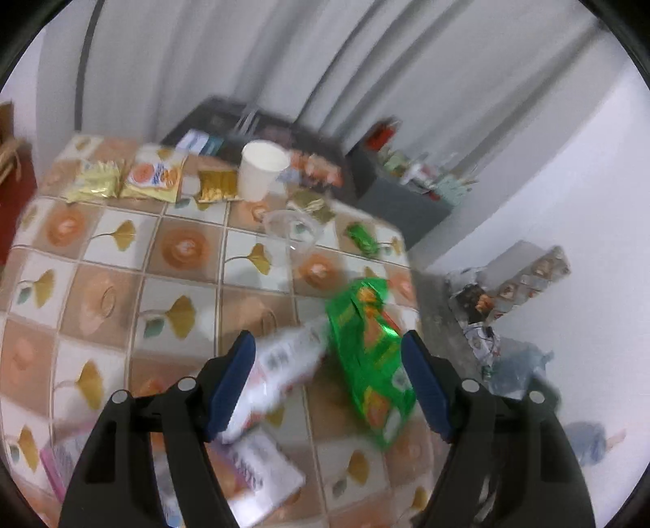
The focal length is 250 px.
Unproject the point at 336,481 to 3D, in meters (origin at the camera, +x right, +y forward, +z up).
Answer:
(0.014, 0.227, -0.249)

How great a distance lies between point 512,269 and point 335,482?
1854 mm

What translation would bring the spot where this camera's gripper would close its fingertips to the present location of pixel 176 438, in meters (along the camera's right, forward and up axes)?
(-0.039, -0.083, -0.009)

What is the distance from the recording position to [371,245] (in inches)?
18.85

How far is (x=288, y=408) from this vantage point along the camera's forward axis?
258mm

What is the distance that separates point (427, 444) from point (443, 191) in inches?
47.16

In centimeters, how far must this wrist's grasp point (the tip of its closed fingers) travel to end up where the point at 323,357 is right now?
13.6

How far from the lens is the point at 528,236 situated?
1.346m

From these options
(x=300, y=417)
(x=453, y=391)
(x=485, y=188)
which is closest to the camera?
(x=453, y=391)

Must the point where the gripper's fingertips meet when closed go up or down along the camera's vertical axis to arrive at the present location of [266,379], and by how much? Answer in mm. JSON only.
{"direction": "down", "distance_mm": 55}

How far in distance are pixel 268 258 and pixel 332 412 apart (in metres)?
0.232

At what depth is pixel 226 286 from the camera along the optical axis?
302mm

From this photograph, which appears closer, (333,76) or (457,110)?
(333,76)

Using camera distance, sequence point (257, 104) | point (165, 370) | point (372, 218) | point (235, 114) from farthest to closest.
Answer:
1. point (257, 104)
2. point (235, 114)
3. point (372, 218)
4. point (165, 370)

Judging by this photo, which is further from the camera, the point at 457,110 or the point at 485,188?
the point at 485,188

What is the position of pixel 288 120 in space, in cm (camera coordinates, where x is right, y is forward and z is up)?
(-13.5, 79.4, 57.9)

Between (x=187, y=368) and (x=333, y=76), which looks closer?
(x=187, y=368)

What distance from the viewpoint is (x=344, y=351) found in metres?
0.277

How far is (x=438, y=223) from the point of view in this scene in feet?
4.206

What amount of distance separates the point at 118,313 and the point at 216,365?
0.231 metres

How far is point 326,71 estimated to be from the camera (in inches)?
27.58

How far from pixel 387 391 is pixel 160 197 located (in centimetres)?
39.9

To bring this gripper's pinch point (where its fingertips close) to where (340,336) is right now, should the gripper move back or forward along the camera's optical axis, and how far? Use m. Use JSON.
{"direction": "forward", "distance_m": 0.146}

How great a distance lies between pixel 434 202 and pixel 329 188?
0.721m

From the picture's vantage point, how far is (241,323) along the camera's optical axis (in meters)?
0.288

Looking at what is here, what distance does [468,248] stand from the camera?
136.7 centimetres

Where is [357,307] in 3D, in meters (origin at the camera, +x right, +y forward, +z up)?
(0.038, 0.288, -0.036)
